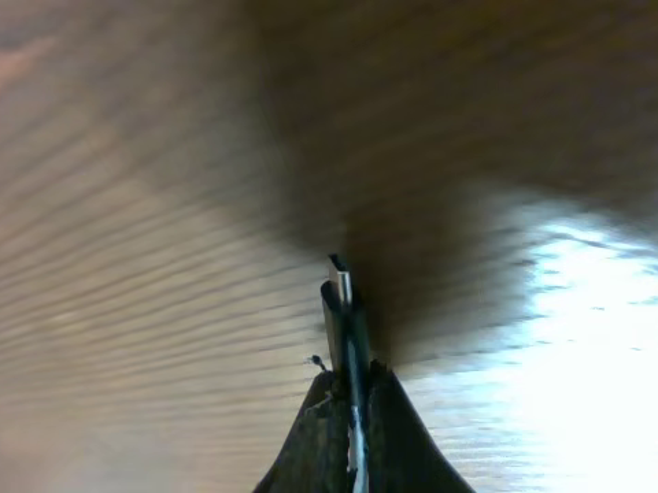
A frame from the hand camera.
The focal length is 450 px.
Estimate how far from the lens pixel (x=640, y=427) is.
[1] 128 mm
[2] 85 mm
2
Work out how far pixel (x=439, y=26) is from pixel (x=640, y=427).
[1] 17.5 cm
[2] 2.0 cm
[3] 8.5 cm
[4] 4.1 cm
3
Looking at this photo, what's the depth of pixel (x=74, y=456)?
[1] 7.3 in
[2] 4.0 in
1
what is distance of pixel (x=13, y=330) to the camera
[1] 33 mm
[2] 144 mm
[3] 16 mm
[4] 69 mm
2
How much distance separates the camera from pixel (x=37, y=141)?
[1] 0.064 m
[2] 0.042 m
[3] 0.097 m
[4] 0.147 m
3
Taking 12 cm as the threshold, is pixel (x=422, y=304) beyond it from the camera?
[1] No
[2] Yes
1
